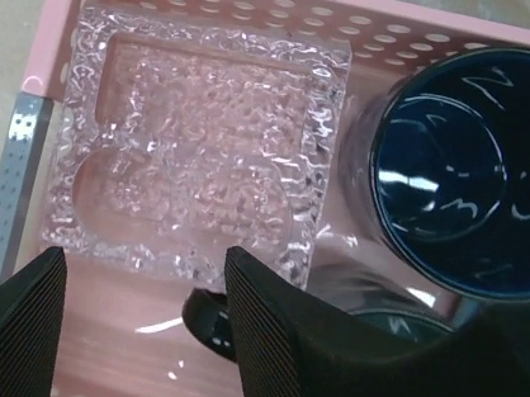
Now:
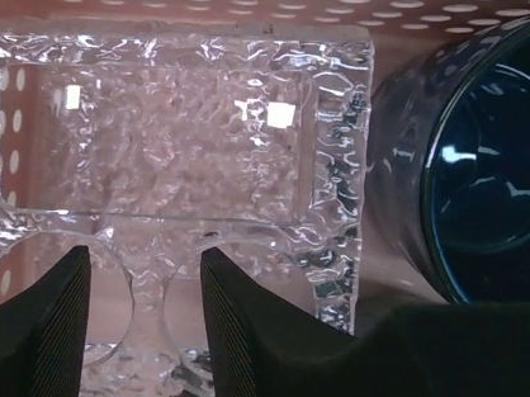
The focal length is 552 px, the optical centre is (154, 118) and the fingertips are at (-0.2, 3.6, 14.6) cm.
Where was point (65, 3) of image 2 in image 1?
[143, 8]
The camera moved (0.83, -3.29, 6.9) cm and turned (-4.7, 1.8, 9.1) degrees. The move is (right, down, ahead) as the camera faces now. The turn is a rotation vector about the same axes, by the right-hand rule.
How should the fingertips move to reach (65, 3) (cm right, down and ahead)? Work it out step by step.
Same point in image 1: (143, 8)
Lens distortion: small
Without the rotation = (143, 8) rotated by (4.7, -1.8, -9.1) degrees = (104, -35)
Disparity in x = 104 - 65 = 39 px
Pixels from centre = 104 - 154 = -50 px
Depth = (focal length × move right - pixels from centre × move ahead) / disparity = (552 × 0.83 - (-50) × 6.9) / 39 = (458.16 - (-345)) / 39 = 803.16 / 39 = 20.6 cm
Right of the camera = (x - centre x) × depth / focal length = (65 - 154) × 20.6 / 552 = -3.3 cm
Down from the camera = (y - centre y) × depth / focal length = (3 - 118) × 20.6 / 552 = -4.3 cm
From the fingertips = (right, down, depth) - fingertips = (-3.3, -4.3, 20.6) - (-0.2, 3.6, 14.6) = (-3.1, -7.9, 6.0) cm
Between the fingers? no
